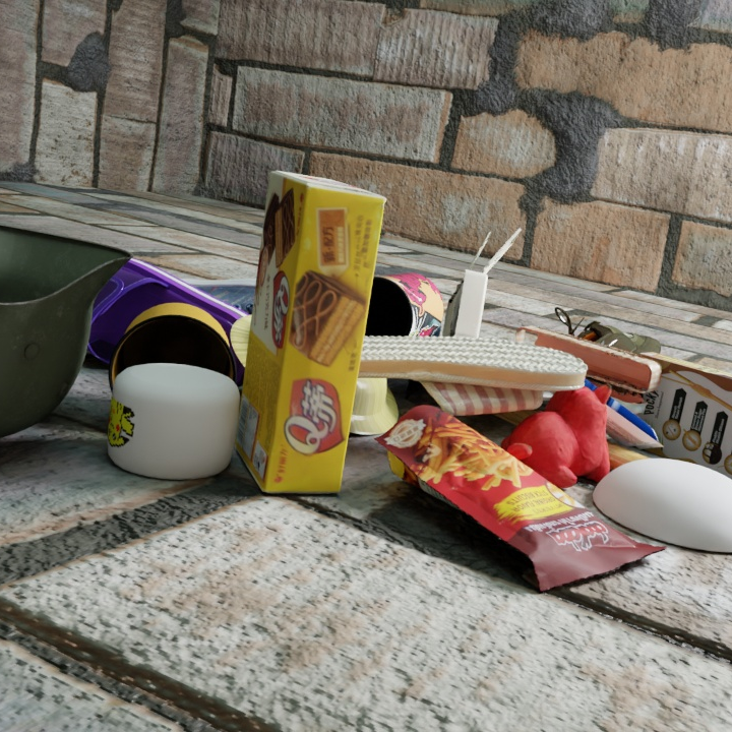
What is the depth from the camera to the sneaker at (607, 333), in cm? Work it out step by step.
Edges: (557, 318), (660, 352)
Actual span parallel to the image plane ≈ 13.5 cm
Span in pixels = √((660 - 557)² + (352 - 318)²) = 108 px
Focal length ≈ 930 px
Depth = focal length × actual span / span in pixels = 930 × 13.5 / 108 = 116.2 cm
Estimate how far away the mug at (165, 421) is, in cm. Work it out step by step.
Edges: (108, 423), (238, 423)
Actual span parallel to the image plane ≈ 10.0 cm
Span in pixels = 238 - 108 = 130 px
Depth = focal length × actual span / span in pixels = 930 × 10.0 / 130 = 71.5 cm
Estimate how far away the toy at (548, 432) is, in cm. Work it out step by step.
Edges: (500, 444), (608, 444)
Actual span parallel to the image plane ≈ 9.7 cm
Span in pixels = 608 - 500 = 108 px
Depth = focal length × actual span / span in pixels = 930 × 9.7 / 108 = 83.5 cm
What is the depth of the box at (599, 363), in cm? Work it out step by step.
Edges: (516, 339), (660, 380)
Actual span parallel to the image plane ≈ 16.3 cm
Span in pixels = √((660 - 516)² + (380 - 339)²) = 150 px
Depth = focal length × actual span / span in pixels = 930 × 16.3 / 150 = 101.1 cm
